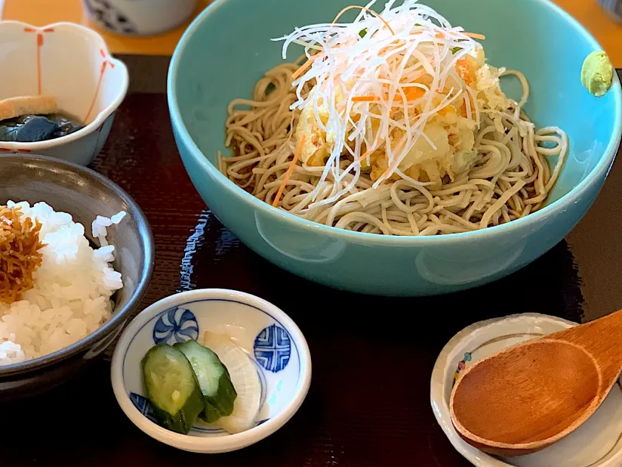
Input: Which of the small blue and white dish @ column 245, row 332 and the flower-shaped small bowl @ column 29, row 75 is at the greater distance from the camera?
Output: The farther one is the flower-shaped small bowl.
Input: Could a parallel gripper set to 15 centimeters close around the small blue and white dish @ column 245, row 332? (Y/N)
Output: Y
